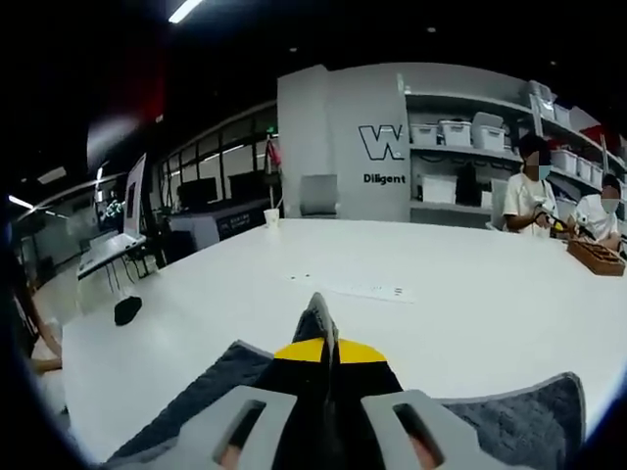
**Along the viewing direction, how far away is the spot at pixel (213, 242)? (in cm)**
209.8 cm

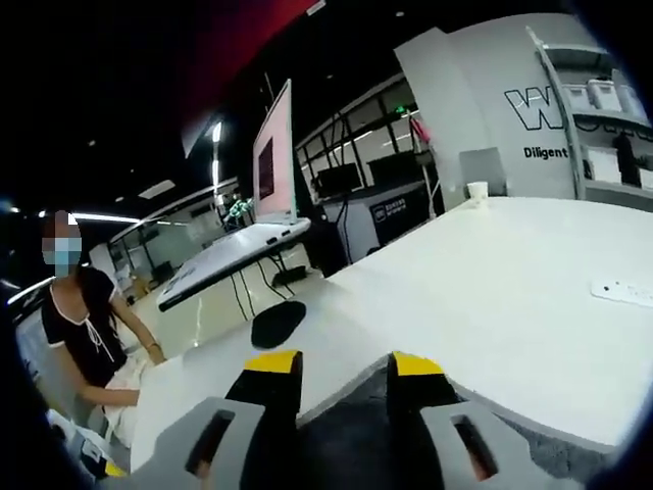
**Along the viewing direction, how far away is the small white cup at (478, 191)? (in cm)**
56.4 cm

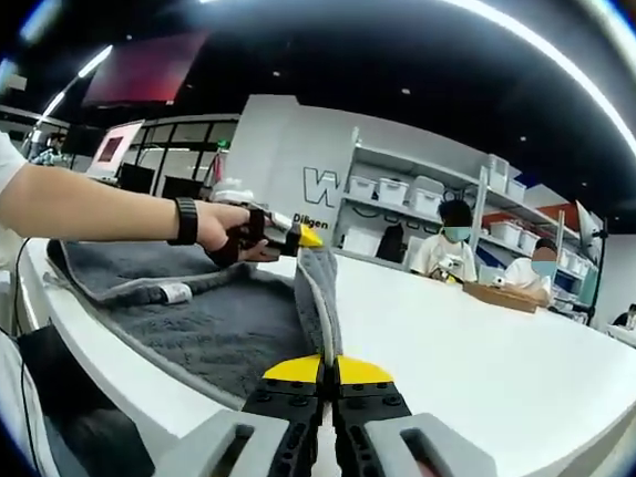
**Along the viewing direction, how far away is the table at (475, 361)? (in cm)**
22.2 cm

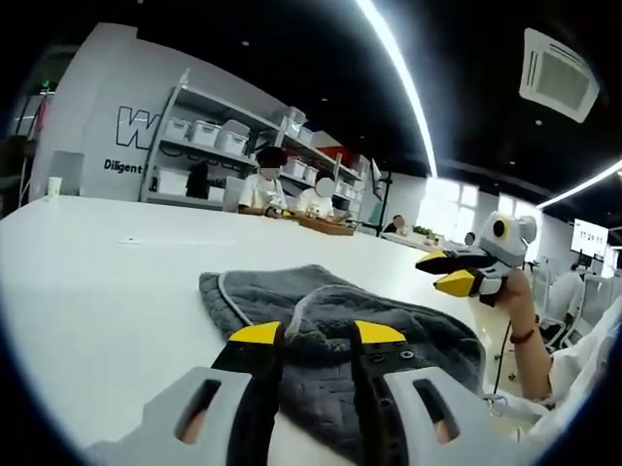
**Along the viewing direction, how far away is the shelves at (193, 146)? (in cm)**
165.1 cm

